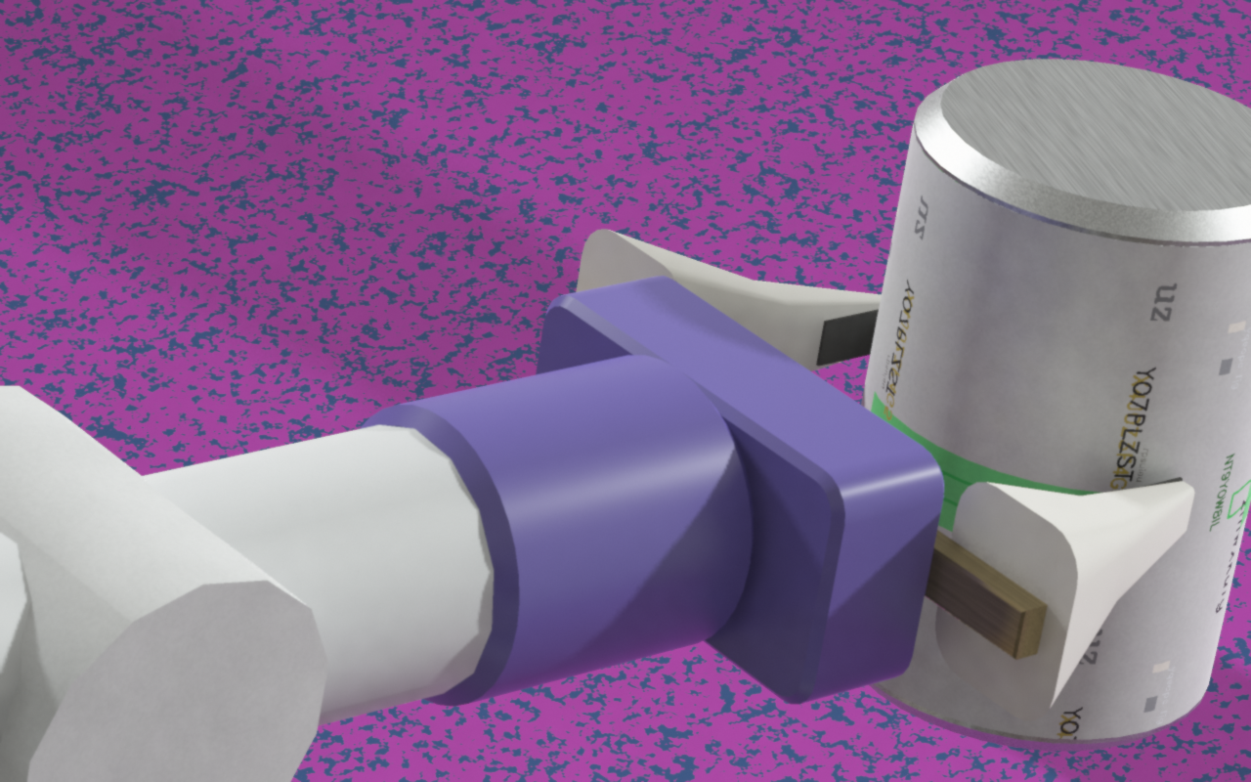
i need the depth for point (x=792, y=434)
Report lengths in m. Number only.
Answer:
0.815
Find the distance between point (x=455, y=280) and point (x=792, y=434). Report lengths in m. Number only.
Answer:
1.981
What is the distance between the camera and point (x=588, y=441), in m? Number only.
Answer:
0.800
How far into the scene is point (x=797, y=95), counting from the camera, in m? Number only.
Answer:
2.948
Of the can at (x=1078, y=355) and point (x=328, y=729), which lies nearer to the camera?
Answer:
can at (x=1078, y=355)
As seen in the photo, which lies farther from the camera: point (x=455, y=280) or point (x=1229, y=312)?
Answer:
point (x=455, y=280)
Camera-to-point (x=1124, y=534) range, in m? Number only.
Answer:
0.832
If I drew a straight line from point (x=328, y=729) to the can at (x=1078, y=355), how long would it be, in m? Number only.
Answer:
1.655
